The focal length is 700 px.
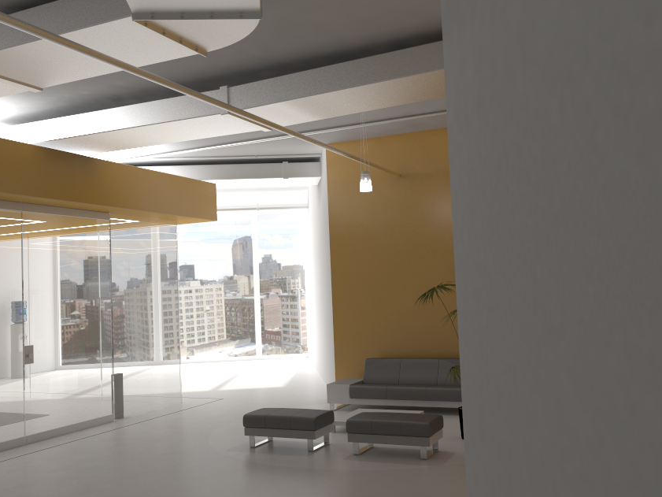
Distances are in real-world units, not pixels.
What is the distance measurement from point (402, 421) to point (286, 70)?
4.25 m

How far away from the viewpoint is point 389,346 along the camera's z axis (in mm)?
11781

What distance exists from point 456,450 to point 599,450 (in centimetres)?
585

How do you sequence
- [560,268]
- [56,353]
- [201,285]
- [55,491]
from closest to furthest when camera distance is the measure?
1. [560,268]
2. [55,491]
3. [56,353]
4. [201,285]

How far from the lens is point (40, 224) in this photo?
9.85 meters

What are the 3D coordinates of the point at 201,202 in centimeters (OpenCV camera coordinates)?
(-234, -82, 1257)

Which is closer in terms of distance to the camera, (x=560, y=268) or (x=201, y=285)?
(x=560, y=268)

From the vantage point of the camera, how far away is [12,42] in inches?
235

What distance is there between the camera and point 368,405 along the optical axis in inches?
452

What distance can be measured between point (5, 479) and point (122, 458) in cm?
131

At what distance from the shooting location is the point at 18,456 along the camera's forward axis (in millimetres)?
8684

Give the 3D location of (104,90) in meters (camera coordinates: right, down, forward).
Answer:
(-2.83, -1.96, 8.68)

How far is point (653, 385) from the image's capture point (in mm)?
2100

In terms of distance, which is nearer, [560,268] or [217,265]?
[560,268]

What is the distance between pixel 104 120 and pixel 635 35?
7.82 m

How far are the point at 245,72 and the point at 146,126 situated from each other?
4.78 feet

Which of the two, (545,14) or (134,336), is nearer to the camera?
(545,14)

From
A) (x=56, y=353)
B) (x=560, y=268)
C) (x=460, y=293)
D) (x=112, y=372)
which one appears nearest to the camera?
(x=560, y=268)

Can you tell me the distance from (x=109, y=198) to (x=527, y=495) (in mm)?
8581

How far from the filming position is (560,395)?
2.77m

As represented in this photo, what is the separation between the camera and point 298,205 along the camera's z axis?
17.7 meters

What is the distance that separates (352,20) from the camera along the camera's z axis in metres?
6.77

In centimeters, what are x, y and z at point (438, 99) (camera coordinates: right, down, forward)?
(151, -208, 977)
